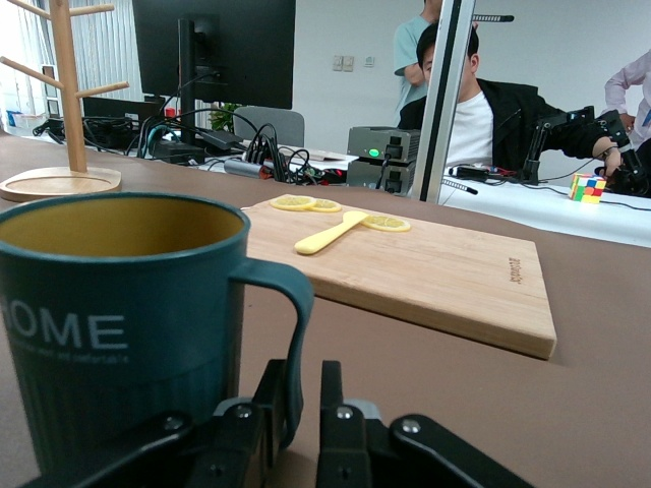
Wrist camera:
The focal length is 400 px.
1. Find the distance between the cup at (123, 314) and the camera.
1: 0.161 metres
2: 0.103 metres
2: 0.103 metres
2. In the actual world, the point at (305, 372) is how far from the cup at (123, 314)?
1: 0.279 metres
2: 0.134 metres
2: 0.134 metres
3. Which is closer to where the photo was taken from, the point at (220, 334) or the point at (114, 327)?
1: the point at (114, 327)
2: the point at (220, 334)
1: the point at (114, 327)
